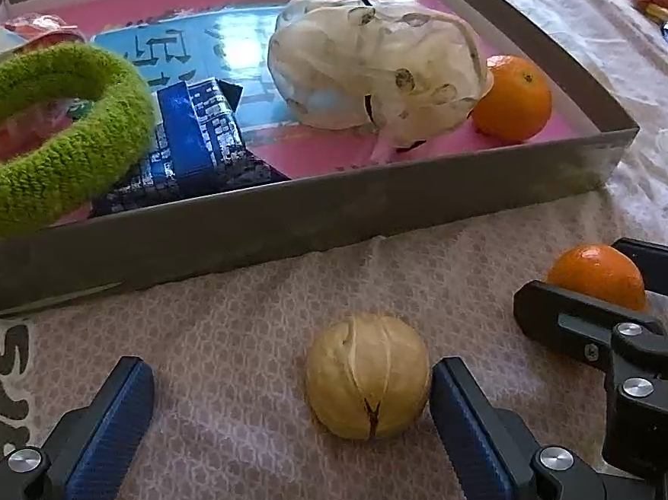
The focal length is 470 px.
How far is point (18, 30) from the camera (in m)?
0.145
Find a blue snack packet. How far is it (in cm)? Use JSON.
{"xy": [193, 134], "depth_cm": 14.4}
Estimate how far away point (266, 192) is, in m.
0.129
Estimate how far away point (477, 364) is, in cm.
13.5
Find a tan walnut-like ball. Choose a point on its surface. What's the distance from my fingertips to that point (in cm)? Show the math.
Where the fingertips would meet: at (295, 363), depth ≈ 13.1 cm
Tan walnut-like ball: at (369, 377), depth ≈ 10.7 cm
Ahead = object depth − fingertip depth = 10.7 − 13.1 = -2.4 cm
Right of the fingertips ≈ 1.7 cm
Down from the fingertips ≈ -0.2 cm
Straight-line distance = √(ahead² + right² + down²) = √((-2.4)² + 1.7² + (-0.2)²) = 2.9 cm
